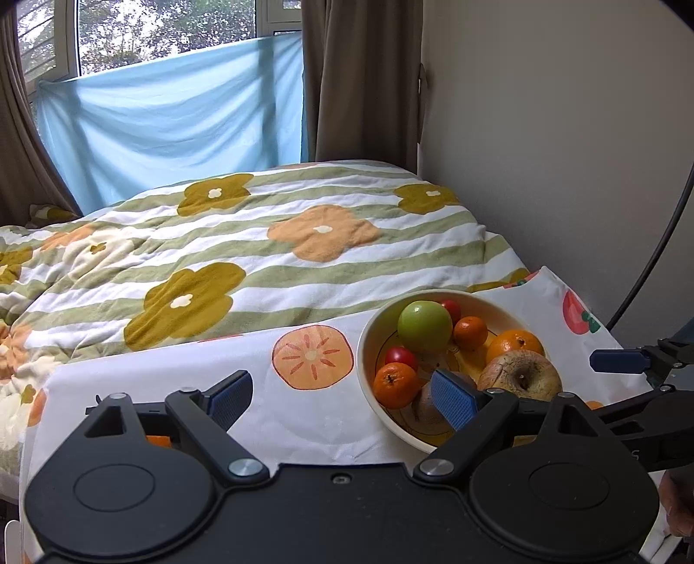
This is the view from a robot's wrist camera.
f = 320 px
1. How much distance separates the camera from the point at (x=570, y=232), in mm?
744 mm
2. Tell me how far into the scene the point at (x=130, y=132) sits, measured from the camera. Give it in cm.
108.6 cm
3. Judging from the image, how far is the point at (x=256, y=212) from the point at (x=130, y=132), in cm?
86.9 cm
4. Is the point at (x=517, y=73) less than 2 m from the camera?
yes
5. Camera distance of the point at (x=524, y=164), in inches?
33.0 in
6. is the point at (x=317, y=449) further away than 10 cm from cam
yes
